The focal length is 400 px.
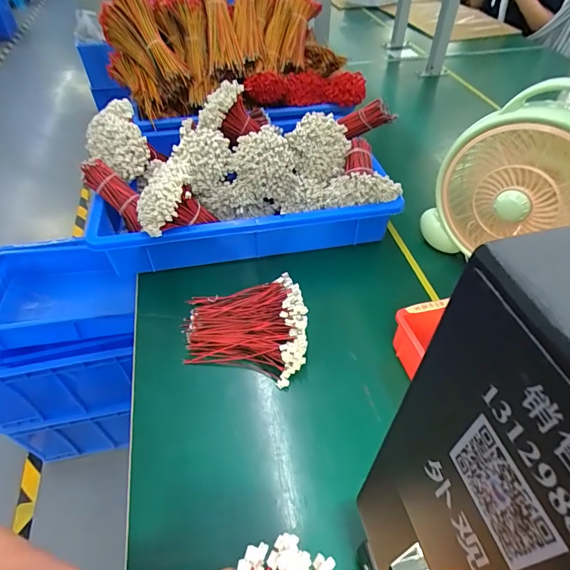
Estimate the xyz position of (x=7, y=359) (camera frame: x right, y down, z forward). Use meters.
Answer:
(-0.570, 0.154, 0.822)

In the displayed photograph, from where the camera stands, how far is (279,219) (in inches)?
21.34

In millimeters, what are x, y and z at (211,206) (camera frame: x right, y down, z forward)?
(-107, -114, 578)

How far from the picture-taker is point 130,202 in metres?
0.529

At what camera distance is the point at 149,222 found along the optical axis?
479 millimetres

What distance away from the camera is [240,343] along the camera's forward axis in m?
0.471

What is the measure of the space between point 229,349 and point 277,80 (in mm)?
535

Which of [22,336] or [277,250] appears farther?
[22,336]

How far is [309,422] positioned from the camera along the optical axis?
1.396 feet

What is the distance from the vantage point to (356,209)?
564 millimetres

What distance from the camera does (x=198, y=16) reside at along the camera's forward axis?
75.2 centimetres

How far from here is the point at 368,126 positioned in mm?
693

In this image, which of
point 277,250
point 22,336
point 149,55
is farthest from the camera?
point 22,336

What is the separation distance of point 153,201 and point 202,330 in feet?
0.539

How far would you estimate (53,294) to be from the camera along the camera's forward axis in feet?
2.805

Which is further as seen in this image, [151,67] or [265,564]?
[151,67]

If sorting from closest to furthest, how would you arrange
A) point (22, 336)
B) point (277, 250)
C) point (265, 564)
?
point (265, 564) → point (277, 250) → point (22, 336)

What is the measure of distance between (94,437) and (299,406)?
2.960 feet

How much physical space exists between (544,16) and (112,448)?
2.168m

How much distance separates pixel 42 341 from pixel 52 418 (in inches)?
9.23

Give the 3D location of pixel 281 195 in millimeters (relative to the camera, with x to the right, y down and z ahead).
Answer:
(-4, -132, 585)

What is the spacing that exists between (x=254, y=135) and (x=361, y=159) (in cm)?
18.4

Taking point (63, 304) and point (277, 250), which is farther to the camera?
point (63, 304)
